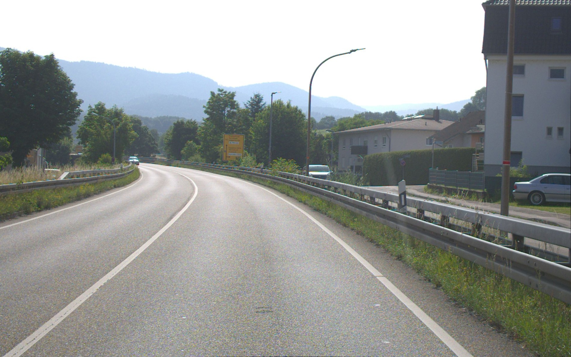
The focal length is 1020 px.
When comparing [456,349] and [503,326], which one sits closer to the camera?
[456,349]

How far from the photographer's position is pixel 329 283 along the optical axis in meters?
13.0

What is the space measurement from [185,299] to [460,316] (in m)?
3.05

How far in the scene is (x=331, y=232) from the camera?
2215cm

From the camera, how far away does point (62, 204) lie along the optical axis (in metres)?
31.9

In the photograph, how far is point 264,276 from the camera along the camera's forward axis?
45.1ft

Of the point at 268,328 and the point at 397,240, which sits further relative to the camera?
the point at 397,240

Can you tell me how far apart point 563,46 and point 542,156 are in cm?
601

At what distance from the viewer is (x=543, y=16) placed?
183 ft

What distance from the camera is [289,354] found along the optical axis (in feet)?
27.1

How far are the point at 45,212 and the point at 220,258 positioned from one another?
47.4 feet

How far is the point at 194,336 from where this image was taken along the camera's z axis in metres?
8.99

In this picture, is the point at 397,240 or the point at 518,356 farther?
the point at 397,240

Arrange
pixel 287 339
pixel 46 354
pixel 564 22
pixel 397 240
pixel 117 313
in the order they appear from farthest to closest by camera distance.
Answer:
pixel 564 22 > pixel 397 240 > pixel 117 313 > pixel 287 339 > pixel 46 354

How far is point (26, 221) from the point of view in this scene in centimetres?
2545

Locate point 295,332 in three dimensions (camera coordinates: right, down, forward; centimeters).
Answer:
(11, 142, 924)

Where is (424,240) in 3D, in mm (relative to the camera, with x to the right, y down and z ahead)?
(2232, 1035, 16181)

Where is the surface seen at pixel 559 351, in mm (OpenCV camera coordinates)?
(2060, 1307, 7599)

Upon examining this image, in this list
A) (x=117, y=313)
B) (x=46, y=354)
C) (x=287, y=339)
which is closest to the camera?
(x=46, y=354)

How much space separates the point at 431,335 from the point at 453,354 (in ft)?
2.94

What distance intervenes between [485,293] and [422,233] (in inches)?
207

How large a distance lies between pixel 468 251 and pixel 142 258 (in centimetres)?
557

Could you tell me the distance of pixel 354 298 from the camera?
11604 mm
